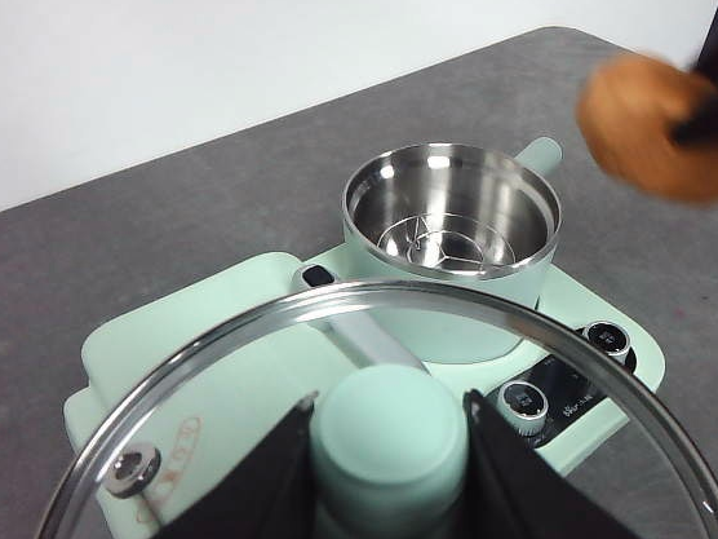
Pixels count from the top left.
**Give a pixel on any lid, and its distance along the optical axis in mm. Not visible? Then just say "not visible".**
(394, 441), 93 millimeters

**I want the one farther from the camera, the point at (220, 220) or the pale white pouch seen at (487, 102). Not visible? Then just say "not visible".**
not visible

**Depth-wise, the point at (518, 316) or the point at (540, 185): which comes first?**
point at (518, 316)

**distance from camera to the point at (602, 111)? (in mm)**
221

